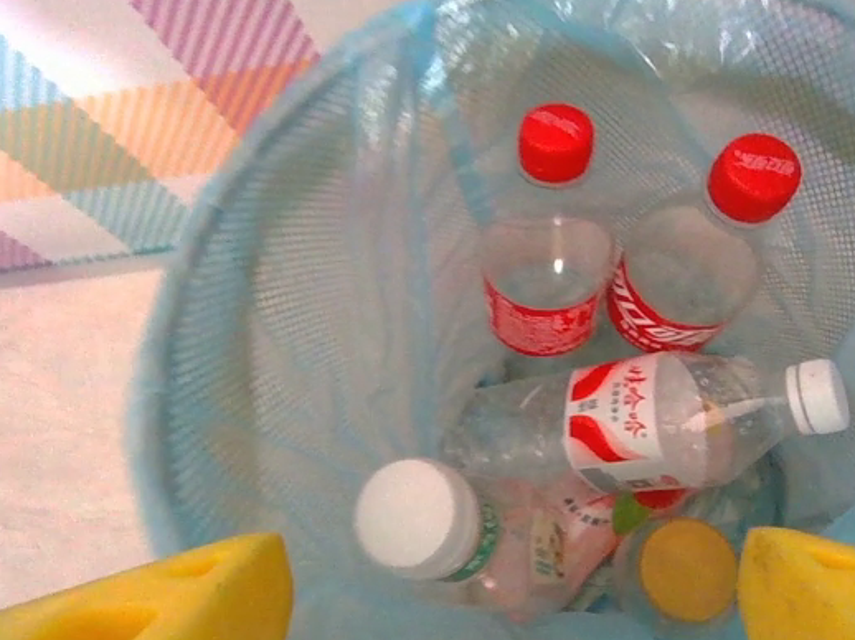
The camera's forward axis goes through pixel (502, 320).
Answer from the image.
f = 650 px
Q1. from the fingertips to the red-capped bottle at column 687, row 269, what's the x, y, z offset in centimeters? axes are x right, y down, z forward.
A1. (7.9, -5.7, 18.8)

